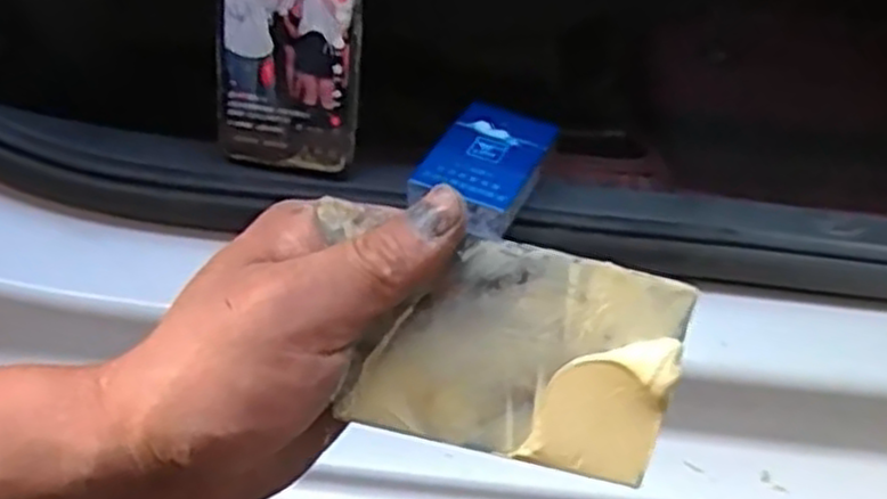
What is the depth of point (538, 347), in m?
0.281
